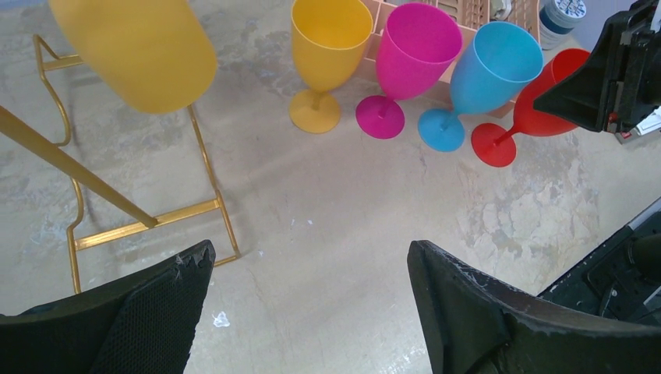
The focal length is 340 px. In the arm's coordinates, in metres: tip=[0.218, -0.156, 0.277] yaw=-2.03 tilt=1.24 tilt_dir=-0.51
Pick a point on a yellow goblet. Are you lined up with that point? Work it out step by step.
Yellow goblet: pixel (331, 22)
Where the gripper would land if lowered straight down: (294, 300)
Offset right in the picture ~ 0.021 m
Offset up in the picture ~ 0.283 m
Picture right, in the arm's axes = (cos(yaw), sin(yaw)) = (cos(-2.03), sin(-2.03)) = (-0.443, -0.896)
Picture up, in the arm's axes = (-sin(yaw), cos(yaw)) = (0.896, -0.443)
Move = offset right * picture right + offset up * picture up = 0.021 * (-0.443, -0.896) + 0.283 * (0.896, -0.443) = (0.244, -0.144) m
New position = tip + move = (0.218, -0.156) + (0.244, -0.144) = (0.462, -0.300) m
Length of the move = sqrt(0.244**2 + (-0.144)**2) = 0.283 m
Lined up (within 0.02 m)? 0.283 >= 0.02, so no
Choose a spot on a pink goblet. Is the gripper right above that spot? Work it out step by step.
Pink goblet: pixel (421, 40)
Where the gripper would land if lowered straight down: (294, 300)
Offset right in the picture ~ 0.127 m
Offset up in the picture ~ 0.277 m
Picture right, in the arm's axes = (cos(yaw), sin(yaw)) = (cos(-2.03), sin(-2.03)) = (-0.443, -0.896)
Picture up, in the arm's axes = (-sin(yaw), cos(yaw)) = (0.896, -0.443)
Move = offset right * picture right + offset up * picture up = 0.127 * (-0.443, -0.896) + 0.277 * (0.896, -0.443) = (0.192, -0.237) m
New position = tip + move = (0.218, -0.156) + (0.192, -0.237) = (0.410, -0.393) m
Length of the move = sqrt(0.192**2 + (-0.237)**2) = 0.305 m
Lined up (within 0.02 m)? 0.305 >= 0.02, so no
